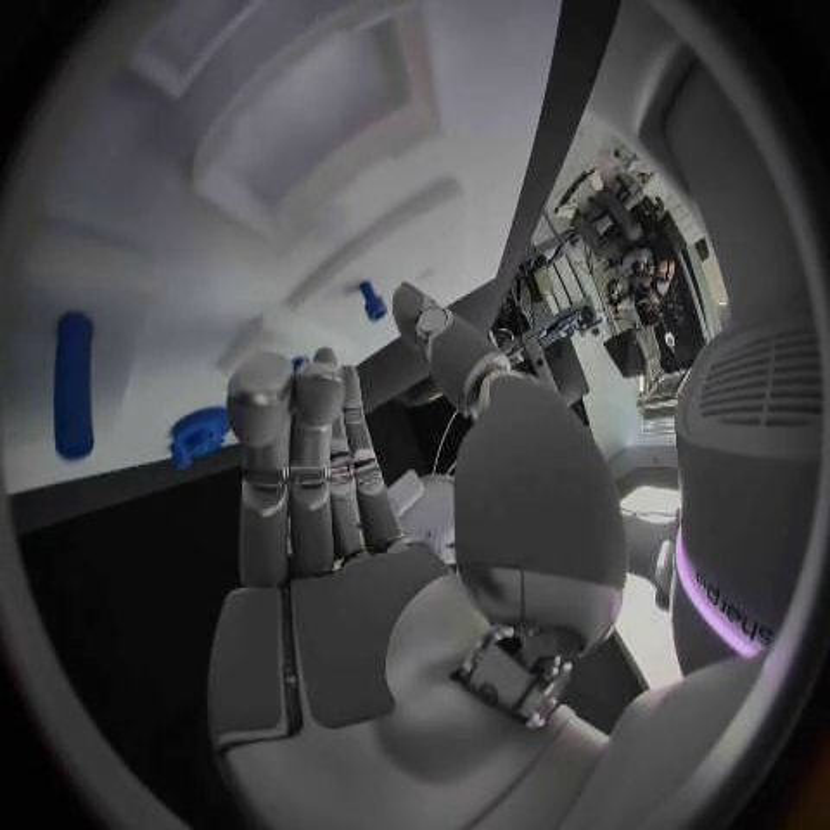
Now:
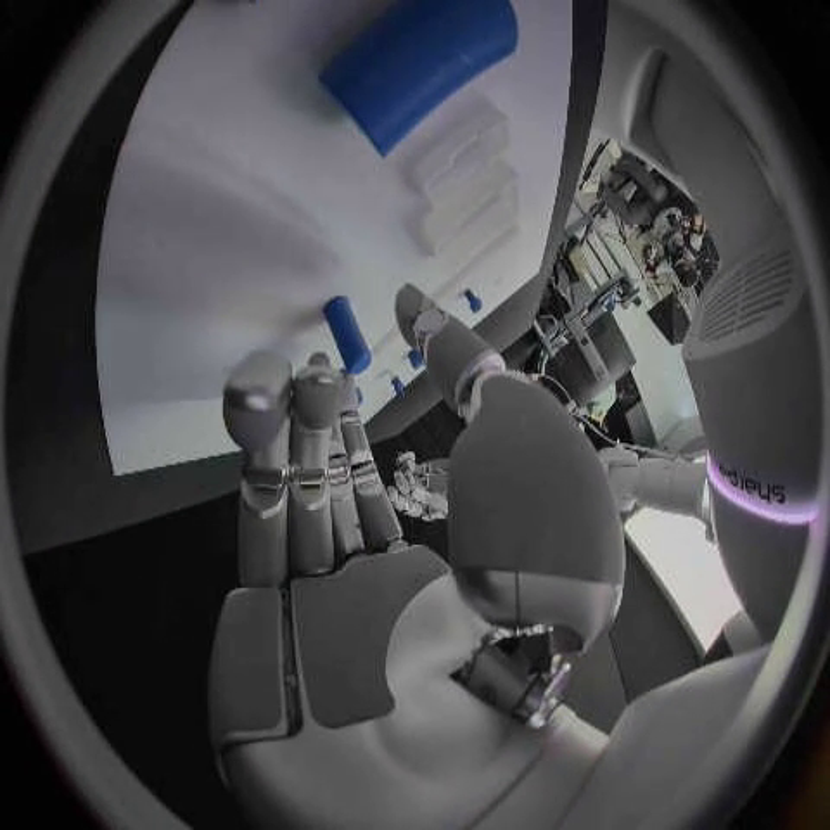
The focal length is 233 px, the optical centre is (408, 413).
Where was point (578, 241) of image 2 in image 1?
[546, 261]
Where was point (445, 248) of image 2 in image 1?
[296, 198]
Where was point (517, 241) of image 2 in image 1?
[462, 215]
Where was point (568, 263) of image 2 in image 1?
[532, 282]
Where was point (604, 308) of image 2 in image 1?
[562, 333]
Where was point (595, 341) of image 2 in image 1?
[551, 364]
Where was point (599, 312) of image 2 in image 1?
[557, 336]
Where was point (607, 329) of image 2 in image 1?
[564, 354]
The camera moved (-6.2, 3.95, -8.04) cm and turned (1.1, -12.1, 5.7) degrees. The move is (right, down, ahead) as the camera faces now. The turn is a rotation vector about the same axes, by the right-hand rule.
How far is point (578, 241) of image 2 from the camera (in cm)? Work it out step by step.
Match in image 1: (546, 261)
Lens distortion: too large to triangulate
Estimated depth ~ 97.9 cm
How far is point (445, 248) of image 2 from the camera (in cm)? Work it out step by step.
Match in image 1: (296, 198)
Lens distortion: too large to triangulate
Estimated depth ~ 15.9 cm
